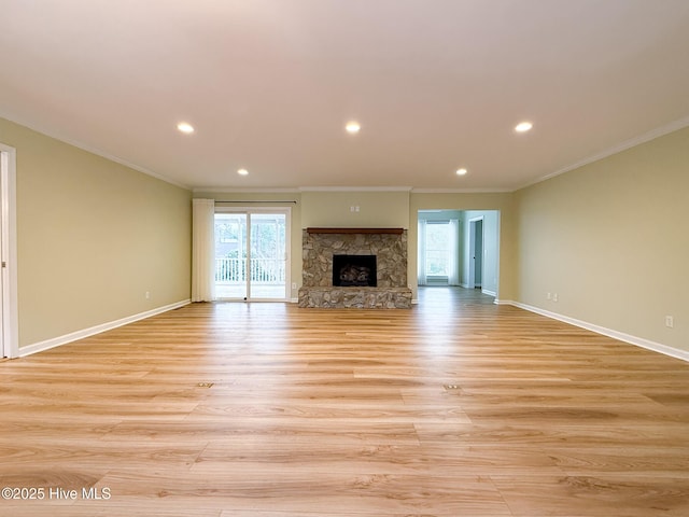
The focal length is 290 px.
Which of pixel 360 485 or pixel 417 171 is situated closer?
pixel 360 485

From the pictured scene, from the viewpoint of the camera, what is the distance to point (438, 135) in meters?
3.29

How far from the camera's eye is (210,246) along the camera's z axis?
6.16 m

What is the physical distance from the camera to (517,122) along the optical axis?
2.94 metres

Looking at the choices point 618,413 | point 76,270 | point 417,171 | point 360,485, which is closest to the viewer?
point 360,485

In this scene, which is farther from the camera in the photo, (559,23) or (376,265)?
(376,265)

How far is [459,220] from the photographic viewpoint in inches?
368

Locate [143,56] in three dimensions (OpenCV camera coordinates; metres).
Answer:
(-1.34, -1.34, 1.95)

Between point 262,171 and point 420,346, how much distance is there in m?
3.66

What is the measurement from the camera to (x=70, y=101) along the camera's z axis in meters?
2.57

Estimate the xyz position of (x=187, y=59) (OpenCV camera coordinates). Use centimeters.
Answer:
(-106, -135, 199)

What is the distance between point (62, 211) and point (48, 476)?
10.2 ft

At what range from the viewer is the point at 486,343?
350cm

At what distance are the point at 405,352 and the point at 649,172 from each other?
3.46 meters

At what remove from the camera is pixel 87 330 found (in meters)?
3.68

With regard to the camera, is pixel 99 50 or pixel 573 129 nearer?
pixel 99 50

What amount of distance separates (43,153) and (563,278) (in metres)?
7.08

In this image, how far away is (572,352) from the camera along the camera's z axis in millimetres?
3176

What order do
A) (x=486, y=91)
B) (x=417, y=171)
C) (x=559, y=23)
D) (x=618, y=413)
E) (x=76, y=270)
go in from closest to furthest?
(x=559, y=23)
(x=618, y=413)
(x=486, y=91)
(x=76, y=270)
(x=417, y=171)

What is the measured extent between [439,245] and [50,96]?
354 inches

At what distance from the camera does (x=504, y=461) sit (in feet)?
4.92

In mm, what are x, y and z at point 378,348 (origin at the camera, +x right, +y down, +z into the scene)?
(379, 1006, 3281)

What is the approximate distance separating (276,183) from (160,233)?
2238 mm
